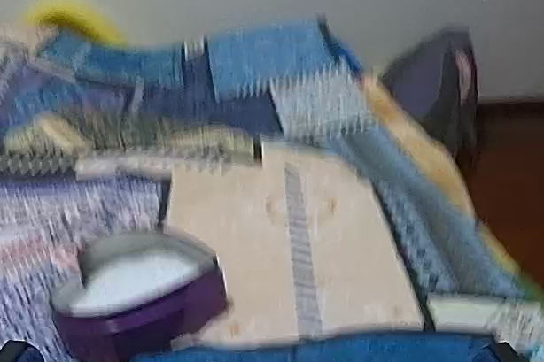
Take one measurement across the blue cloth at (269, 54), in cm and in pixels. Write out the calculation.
True size ≈ 19.5 cm
Opposite edges: (209, 69), (326, 42)
Size in pixels = √((326 − 209)² + (69 − 42)²) = 120 px
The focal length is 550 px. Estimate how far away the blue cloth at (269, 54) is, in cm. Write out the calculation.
Depth = focal length × true size ÷ size in pixels = 550 × 19.5 ÷ 120 = 89.4 cm
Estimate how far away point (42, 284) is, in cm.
35.6
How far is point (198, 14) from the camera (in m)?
1.540
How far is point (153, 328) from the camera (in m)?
0.290
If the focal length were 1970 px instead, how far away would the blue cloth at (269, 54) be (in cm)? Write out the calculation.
Depth = focal length × true size ÷ size in pixels = 1970 × 19.5 ÷ 120 = 320.1 cm
